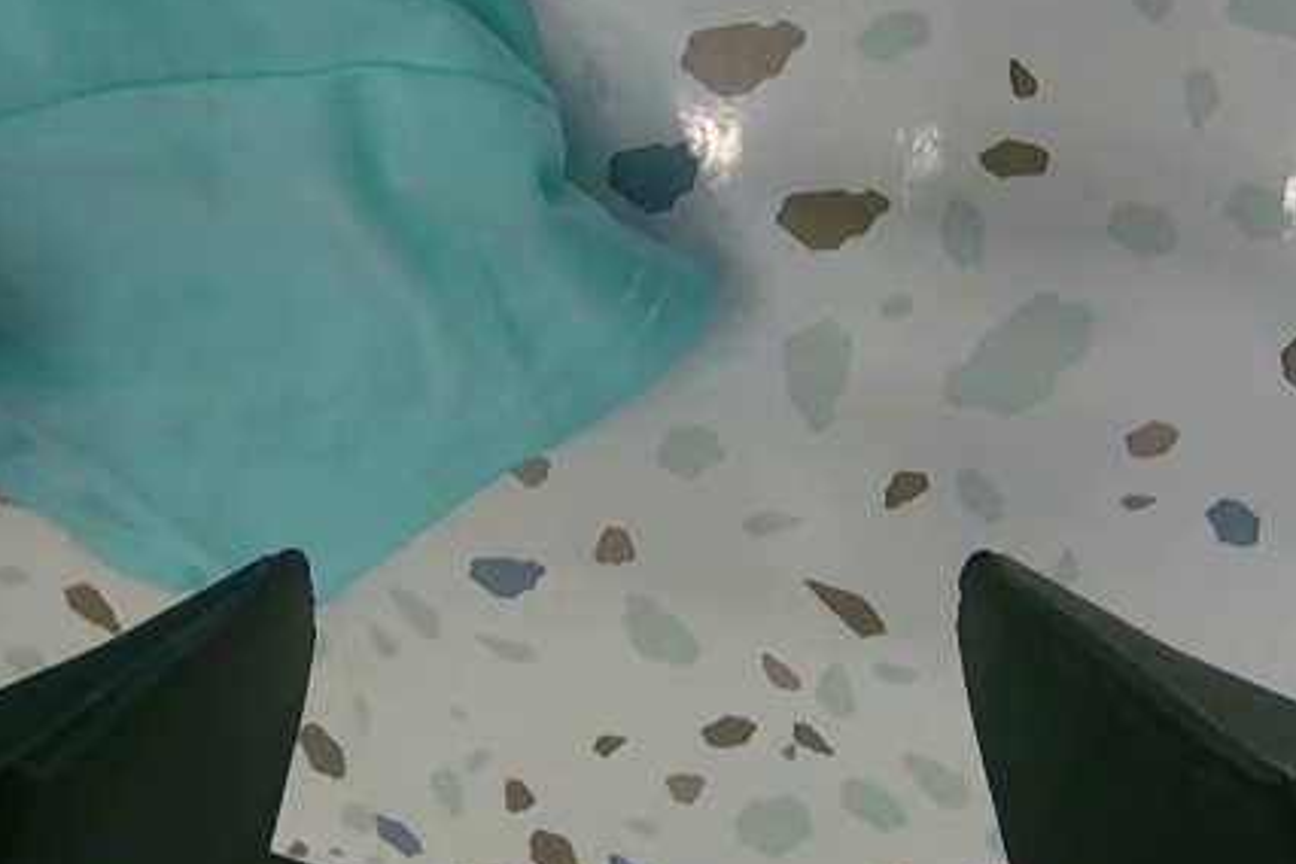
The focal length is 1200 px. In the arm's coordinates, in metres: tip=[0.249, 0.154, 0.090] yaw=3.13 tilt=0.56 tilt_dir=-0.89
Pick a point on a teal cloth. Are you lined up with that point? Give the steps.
Teal cloth: at (89, 25)
Spot straight below the gripper: (806, 349)
Error right in the picture ≈ -0.125 m
Error up in the picture ≈ 0.056 m
Picture right, in the arm's axes = (cos(yaw), sin(yaw)) = (cos(3.13), sin(3.13)) = (-1.000, 0.012)
Picture up, in the arm's axes = (-sin(yaw), cos(yaw)) = (-0.012, -1.000)
Move = error right × picture right + error up × picture up = -0.125 × (-1.000, 0.012) + 0.056 × (-0.012, -1.000) = (0.124, -0.058) m
Target = tip + move = (0.249, 0.154) + (0.124, -0.058) = (0.373, 0.096) m
Length of the move = √(0.124² + (-0.058)²) = 0.137 m
Lined up (within 0.02 m)? 0.137 ≥ 0.02, so no
